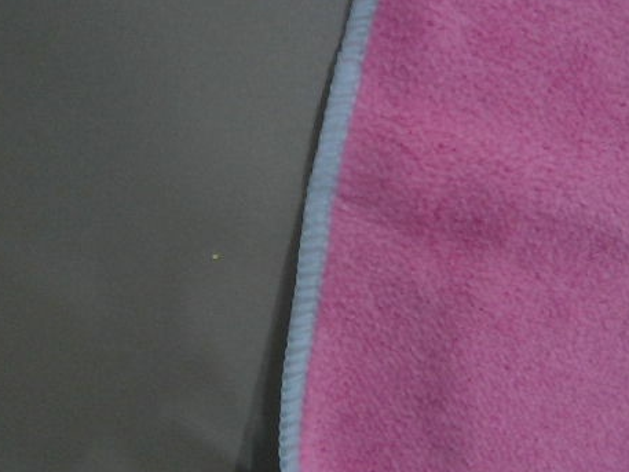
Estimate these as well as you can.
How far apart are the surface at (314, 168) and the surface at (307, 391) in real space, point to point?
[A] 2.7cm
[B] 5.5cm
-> [B]
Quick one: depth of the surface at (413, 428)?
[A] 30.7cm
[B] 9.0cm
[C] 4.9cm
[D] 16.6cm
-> [D]
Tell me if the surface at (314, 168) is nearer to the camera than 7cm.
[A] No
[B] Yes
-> [A]
